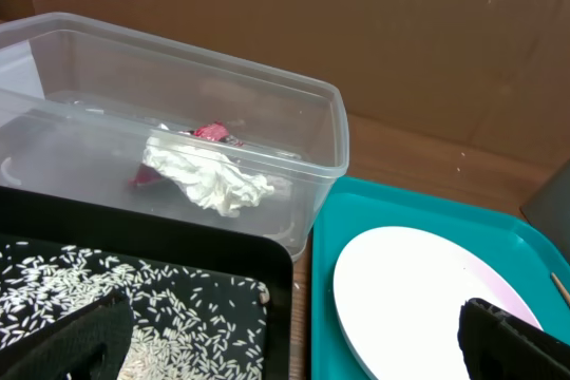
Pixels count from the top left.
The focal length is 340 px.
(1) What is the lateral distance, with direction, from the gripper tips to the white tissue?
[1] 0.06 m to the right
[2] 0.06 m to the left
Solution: 2
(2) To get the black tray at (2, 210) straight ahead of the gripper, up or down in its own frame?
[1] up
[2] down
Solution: 2
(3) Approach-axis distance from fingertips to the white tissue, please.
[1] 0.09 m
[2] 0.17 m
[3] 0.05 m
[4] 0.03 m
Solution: 2
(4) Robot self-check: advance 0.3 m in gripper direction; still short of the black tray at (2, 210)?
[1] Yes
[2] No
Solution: 2
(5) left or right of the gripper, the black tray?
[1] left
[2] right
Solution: 1
